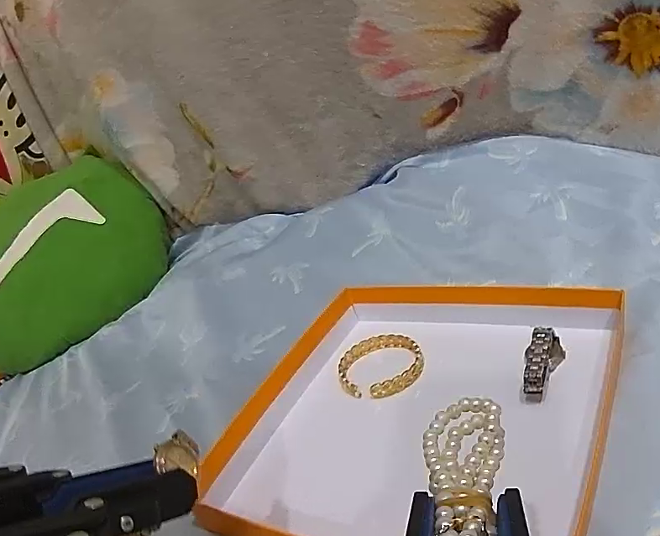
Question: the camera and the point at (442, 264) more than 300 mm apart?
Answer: yes

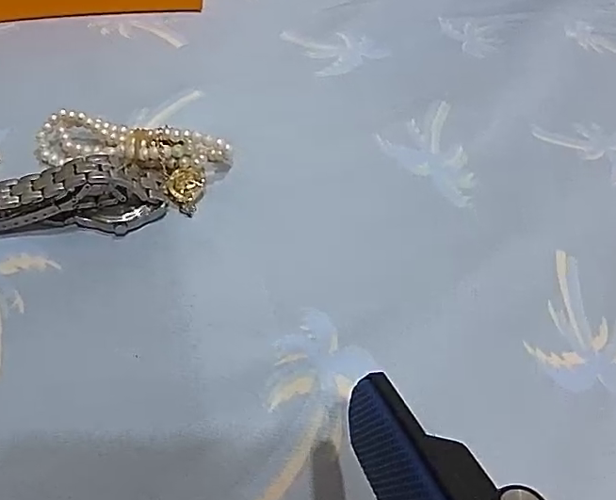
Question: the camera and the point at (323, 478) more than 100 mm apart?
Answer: yes

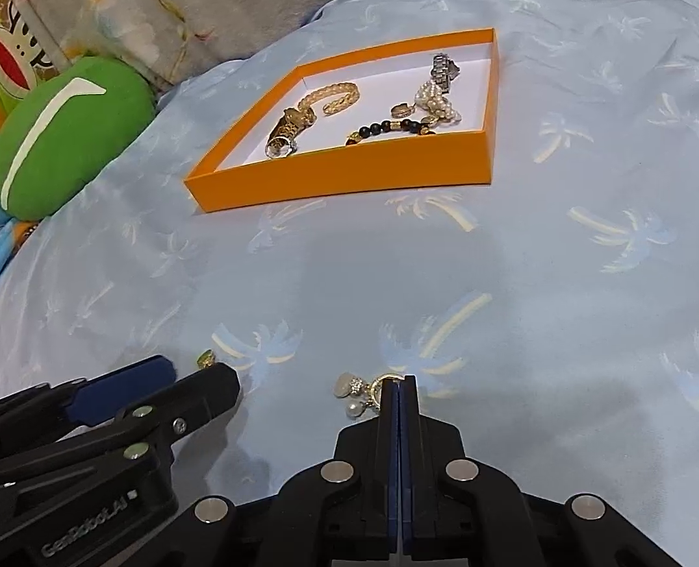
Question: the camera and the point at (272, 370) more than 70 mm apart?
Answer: yes

